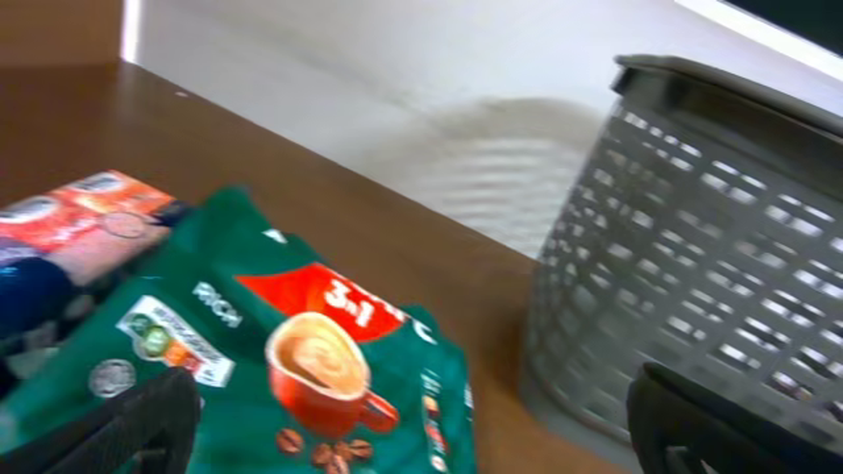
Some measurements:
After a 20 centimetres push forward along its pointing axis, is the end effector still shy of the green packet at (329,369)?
No
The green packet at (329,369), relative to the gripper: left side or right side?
Left
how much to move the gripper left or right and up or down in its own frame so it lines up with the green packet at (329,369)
Left by 4.6 centimetres; down by 8.3 centimetres
